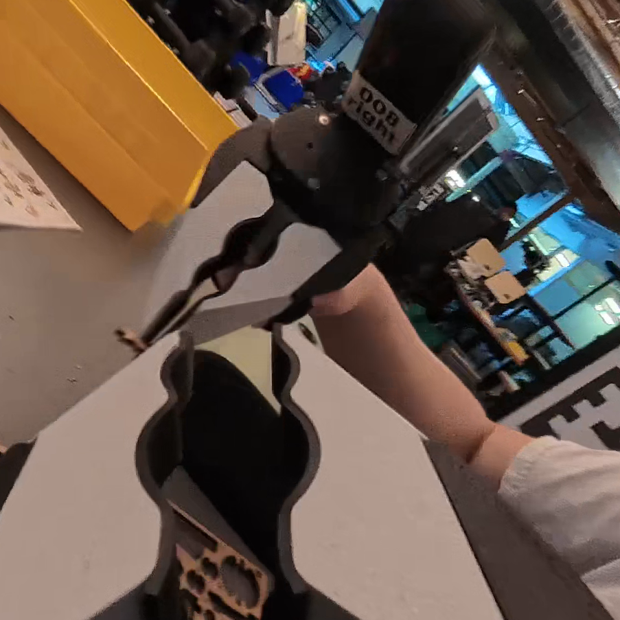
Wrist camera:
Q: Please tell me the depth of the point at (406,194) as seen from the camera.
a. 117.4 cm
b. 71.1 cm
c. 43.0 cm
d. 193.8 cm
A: d. 193.8 cm
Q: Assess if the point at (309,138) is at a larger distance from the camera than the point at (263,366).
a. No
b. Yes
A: a. No
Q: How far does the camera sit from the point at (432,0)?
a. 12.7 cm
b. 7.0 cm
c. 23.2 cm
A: c. 23.2 cm
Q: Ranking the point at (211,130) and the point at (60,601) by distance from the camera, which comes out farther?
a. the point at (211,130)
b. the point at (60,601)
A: a. the point at (211,130)
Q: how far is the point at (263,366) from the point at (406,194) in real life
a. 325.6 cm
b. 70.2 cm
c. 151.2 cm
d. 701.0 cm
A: c. 151.2 cm
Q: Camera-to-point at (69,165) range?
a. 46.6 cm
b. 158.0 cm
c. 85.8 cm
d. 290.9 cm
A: a. 46.6 cm
